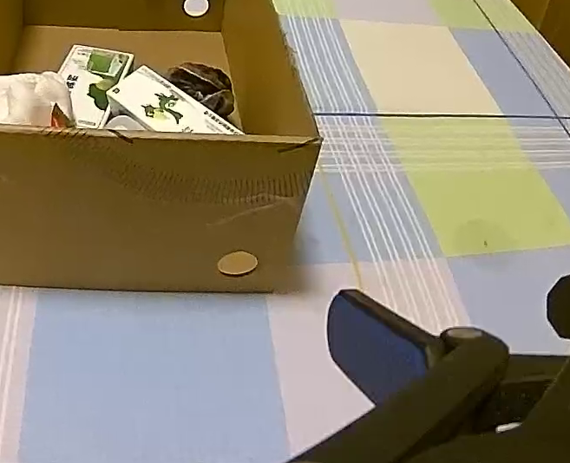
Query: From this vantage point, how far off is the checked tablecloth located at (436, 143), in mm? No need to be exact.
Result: 590 mm
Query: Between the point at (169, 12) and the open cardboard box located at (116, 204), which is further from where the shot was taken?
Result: the point at (169, 12)
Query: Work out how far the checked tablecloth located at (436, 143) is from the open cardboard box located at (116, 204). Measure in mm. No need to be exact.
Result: 345 mm
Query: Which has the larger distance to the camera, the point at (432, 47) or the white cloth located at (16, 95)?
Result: the point at (432, 47)
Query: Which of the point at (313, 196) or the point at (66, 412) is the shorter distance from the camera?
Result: the point at (66, 412)
